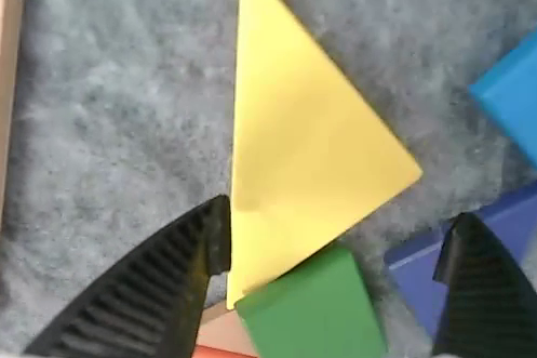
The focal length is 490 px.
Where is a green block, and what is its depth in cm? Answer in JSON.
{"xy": [313, 326], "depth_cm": 13.9}
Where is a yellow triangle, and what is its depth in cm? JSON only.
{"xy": [303, 147], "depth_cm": 12.4}
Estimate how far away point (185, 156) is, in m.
0.132
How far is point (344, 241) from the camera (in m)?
0.142
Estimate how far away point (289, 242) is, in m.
0.134
